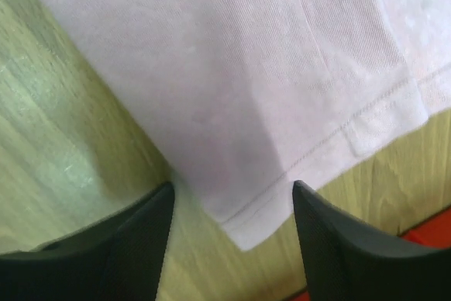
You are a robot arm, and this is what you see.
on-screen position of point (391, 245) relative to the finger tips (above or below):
below
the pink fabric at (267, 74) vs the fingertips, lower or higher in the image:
higher
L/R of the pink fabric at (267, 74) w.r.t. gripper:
right
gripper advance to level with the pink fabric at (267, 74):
0.037 metres
